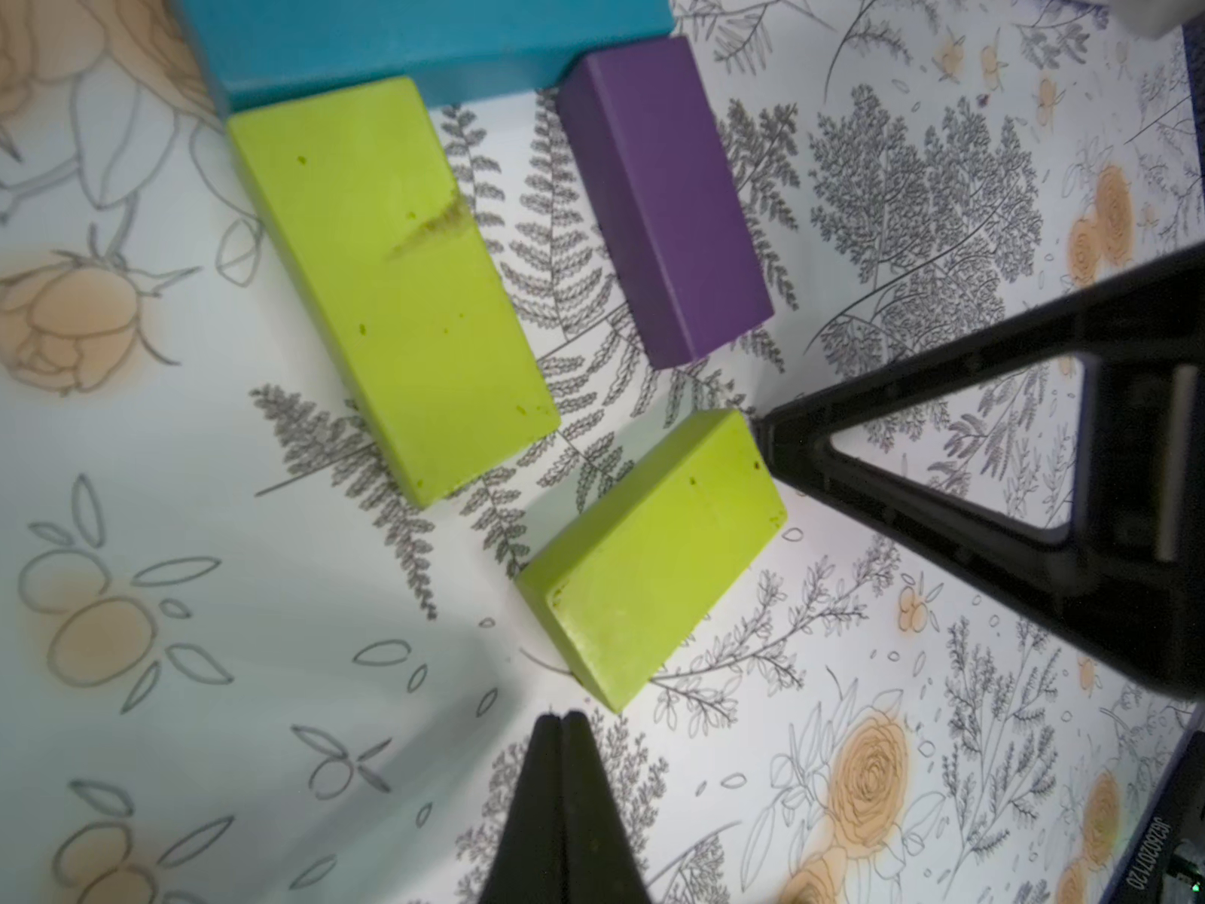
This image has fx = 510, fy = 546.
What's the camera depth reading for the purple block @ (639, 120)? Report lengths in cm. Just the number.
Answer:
10.2
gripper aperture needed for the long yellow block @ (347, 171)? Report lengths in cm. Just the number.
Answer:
3.0
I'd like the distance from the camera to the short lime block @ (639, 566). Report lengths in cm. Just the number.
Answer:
10.2
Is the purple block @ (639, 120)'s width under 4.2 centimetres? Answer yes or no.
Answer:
Yes.
